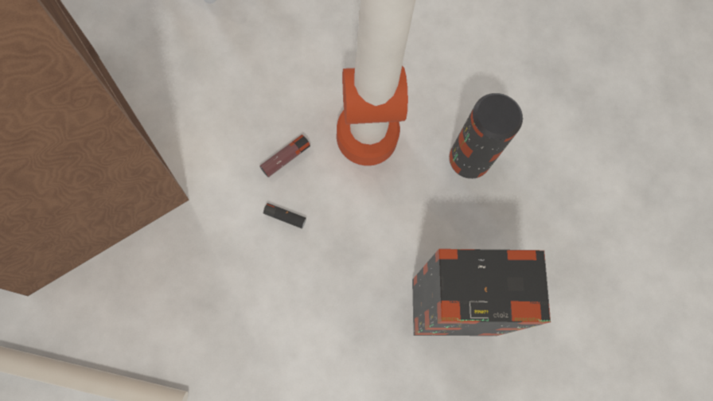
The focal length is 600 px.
the battery near x=285, y=155 distance from viewpoint ... 717 mm
pixel x=165, y=182 / the box near x=481, y=293 distance ... 347 mm
measured depth of the can near x=485, y=134 ... 614 mm
estimated 3D distance, the can near x=485, y=134 to the battery near x=285, y=155 ... 242 mm
estimated 3D distance, pixel x=309, y=390 to pixel x=374, y=152 ... 280 mm
pixel x=132, y=178 ↔ pixel x=488, y=138 distance ... 359 mm
